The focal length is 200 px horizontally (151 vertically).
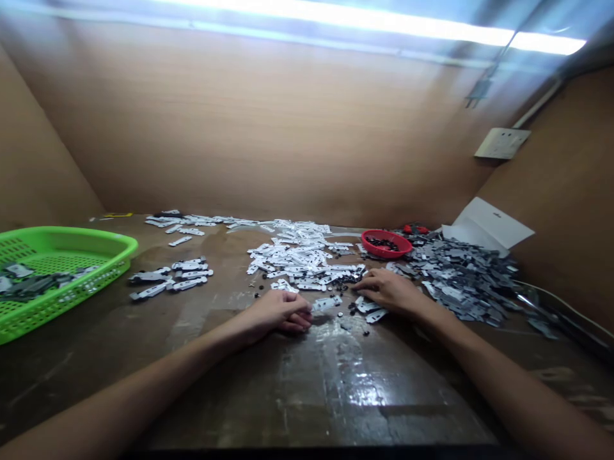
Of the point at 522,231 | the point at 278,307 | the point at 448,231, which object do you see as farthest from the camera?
the point at 448,231

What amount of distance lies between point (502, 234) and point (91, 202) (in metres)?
1.224

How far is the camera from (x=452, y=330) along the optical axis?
0.938 ft

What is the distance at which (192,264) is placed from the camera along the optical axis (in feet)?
1.488

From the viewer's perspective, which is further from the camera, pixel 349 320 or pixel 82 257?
pixel 82 257

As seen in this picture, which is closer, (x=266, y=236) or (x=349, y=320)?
(x=349, y=320)

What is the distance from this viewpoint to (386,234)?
0.645 metres

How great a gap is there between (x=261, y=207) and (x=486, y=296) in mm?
665

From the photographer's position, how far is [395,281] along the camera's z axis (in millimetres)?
357

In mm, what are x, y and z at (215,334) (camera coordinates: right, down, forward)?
(-112, 169, 247)

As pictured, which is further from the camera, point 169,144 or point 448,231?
point 448,231

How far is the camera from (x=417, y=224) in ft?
2.315

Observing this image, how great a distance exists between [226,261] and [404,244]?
0.491 metres

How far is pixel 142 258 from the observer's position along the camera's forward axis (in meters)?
0.476

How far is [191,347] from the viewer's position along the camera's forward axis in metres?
0.231

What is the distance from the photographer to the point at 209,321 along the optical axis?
337mm

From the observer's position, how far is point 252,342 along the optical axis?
277 millimetres

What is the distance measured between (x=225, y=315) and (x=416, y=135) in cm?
70.7

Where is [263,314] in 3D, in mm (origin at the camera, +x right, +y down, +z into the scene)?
(-59, 151, 272)

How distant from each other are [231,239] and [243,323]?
37.4cm

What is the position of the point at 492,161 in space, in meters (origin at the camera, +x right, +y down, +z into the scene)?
(0.534, -0.264, 0.574)

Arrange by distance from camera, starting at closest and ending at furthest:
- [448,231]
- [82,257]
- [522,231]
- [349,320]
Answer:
1. [349,320]
2. [82,257]
3. [522,231]
4. [448,231]

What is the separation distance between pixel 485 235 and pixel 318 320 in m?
0.596
